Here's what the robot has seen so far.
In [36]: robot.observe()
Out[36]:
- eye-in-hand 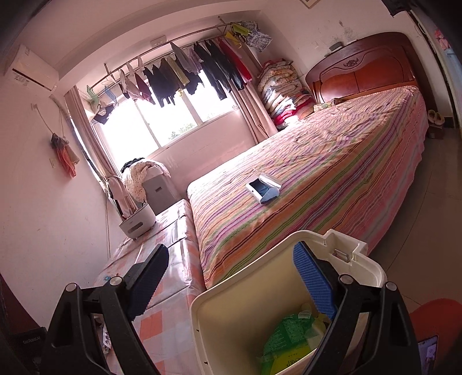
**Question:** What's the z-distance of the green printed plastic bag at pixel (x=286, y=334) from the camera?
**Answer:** Looks like 22 centimetres.

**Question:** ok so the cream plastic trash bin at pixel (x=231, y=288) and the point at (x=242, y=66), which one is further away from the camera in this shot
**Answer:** The point at (x=242, y=66) lies farther out.

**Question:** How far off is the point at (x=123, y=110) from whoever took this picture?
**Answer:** Looks like 231 centimetres.

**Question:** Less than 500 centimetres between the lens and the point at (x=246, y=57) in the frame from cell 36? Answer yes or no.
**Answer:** Yes.

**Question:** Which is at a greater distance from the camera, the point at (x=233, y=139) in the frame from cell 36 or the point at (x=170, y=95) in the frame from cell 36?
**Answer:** That's the point at (x=233, y=139) in the frame from cell 36.

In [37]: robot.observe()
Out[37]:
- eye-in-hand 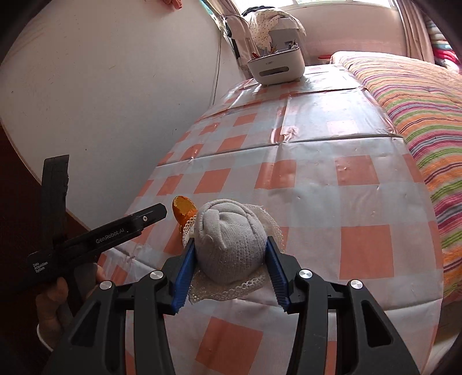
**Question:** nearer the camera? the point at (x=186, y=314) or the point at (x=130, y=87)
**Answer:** I'd say the point at (x=186, y=314).

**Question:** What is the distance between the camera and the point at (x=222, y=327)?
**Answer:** Close to 14 centimetres.

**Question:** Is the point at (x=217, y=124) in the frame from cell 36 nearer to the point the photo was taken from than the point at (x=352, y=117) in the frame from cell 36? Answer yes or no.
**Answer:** No.

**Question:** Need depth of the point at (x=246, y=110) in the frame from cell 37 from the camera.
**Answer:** Its depth is about 47 centimetres.

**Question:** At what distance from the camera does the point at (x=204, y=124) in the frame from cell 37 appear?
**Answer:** It's about 53 centimetres away.

